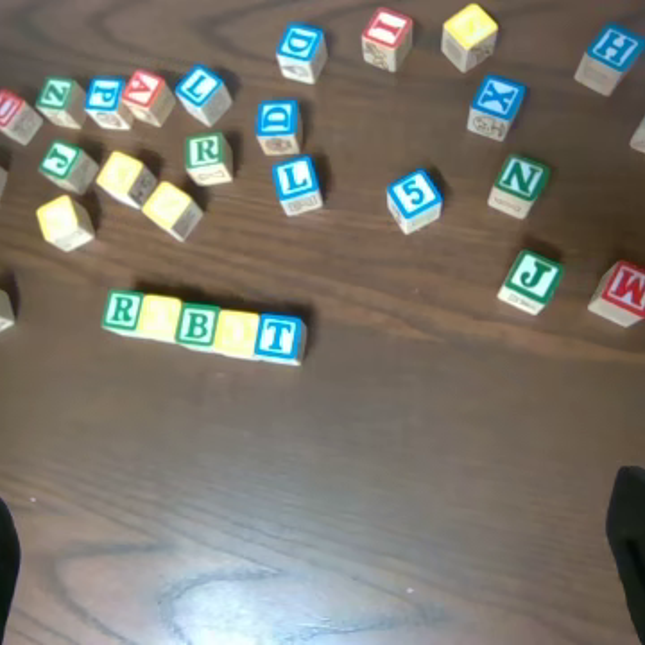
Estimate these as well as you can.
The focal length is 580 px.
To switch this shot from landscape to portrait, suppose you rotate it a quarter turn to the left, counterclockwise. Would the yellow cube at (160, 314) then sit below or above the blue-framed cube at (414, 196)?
Below
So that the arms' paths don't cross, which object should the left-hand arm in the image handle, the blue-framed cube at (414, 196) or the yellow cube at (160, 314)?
The yellow cube
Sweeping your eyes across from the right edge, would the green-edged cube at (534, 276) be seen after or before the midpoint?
Before
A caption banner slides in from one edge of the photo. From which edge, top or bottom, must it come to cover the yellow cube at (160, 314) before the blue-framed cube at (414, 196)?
Bottom
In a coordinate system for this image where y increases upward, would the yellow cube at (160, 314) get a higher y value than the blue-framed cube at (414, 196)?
No
